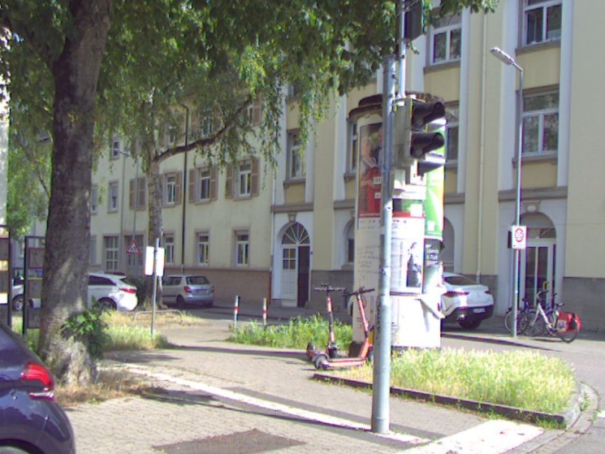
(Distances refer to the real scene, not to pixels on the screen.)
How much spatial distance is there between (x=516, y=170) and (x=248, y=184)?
1390cm

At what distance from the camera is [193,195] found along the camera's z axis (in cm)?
4092

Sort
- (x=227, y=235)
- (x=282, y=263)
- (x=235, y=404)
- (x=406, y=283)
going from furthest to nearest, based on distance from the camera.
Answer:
1. (x=227, y=235)
2. (x=282, y=263)
3. (x=406, y=283)
4. (x=235, y=404)

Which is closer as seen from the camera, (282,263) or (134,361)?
(134,361)

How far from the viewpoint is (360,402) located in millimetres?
9181

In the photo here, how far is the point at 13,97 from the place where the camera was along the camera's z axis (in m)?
12.1

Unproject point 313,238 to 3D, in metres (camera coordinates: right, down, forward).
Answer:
(0.38, 0.47, 33.55)

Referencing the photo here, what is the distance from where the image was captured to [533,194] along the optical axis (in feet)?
88.3

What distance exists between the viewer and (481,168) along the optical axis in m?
28.1

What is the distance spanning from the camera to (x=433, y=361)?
11000mm

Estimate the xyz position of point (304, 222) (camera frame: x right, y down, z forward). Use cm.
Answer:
(-4, -15, 3404)

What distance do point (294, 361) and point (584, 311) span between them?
15.4m

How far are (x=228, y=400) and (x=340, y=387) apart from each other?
1905 millimetres

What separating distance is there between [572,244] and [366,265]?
14.6 m

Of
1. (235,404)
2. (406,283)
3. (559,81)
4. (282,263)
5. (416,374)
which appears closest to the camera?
(235,404)

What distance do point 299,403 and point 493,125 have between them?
20.8 meters

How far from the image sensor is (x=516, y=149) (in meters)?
27.5

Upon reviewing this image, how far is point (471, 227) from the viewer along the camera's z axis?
28.3 m

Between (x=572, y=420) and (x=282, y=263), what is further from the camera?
(x=282, y=263)

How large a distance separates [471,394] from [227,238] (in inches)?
1156

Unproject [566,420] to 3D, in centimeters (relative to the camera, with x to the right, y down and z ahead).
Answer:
(268, 193, 868)

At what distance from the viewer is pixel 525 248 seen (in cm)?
2745

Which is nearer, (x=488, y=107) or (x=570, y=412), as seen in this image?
(x=570, y=412)
